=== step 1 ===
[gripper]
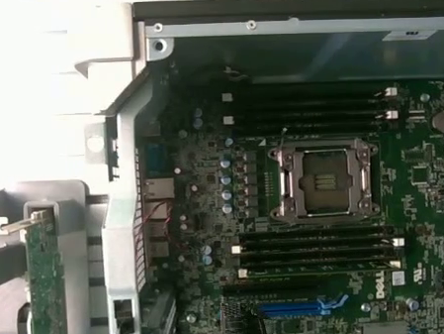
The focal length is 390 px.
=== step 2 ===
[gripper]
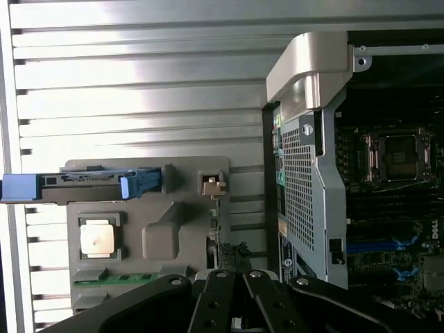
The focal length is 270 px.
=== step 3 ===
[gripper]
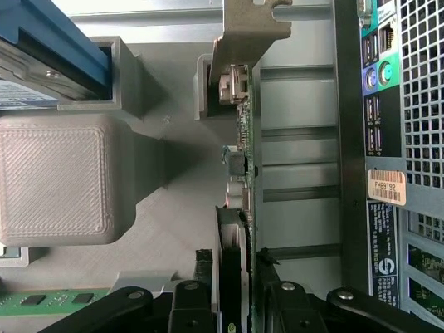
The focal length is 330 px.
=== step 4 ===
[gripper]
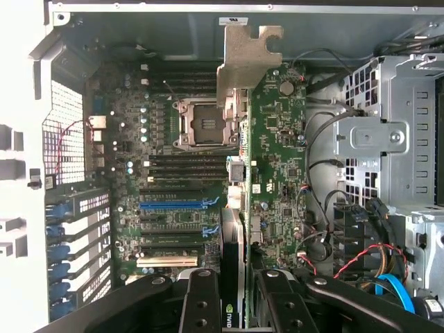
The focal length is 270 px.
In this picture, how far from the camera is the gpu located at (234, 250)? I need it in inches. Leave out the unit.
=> 5.0
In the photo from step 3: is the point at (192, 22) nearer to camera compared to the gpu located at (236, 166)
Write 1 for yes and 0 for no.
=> 0
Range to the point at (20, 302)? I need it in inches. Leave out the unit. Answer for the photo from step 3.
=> 7.6
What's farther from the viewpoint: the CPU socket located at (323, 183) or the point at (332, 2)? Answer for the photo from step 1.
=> CPU socket located at (323, 183)
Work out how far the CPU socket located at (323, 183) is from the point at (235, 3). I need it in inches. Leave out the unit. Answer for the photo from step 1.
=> 7.7
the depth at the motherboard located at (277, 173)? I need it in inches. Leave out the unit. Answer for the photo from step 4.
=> 15.8
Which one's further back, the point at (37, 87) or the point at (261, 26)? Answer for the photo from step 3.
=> point at (37, 87)
